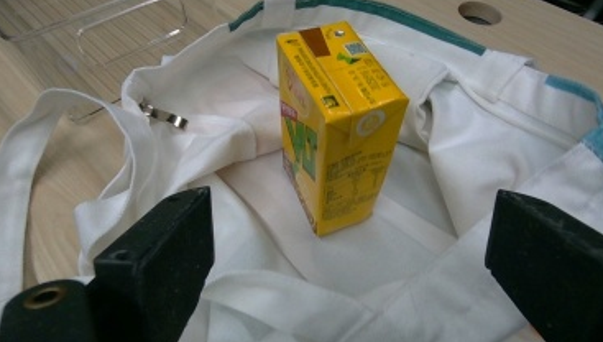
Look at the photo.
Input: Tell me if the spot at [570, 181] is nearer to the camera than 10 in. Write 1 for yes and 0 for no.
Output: 1
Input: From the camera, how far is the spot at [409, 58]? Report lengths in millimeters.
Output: 244 mm
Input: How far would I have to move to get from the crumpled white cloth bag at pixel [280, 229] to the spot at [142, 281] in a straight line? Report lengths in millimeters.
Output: 175 mm
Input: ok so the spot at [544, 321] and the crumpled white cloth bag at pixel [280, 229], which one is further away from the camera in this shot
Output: The crumpled white cloth bag at pixel [280, 229]
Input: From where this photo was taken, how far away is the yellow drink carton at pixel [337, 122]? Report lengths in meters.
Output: 0.149 m
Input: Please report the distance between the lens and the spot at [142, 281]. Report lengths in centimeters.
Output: 6.4 cm
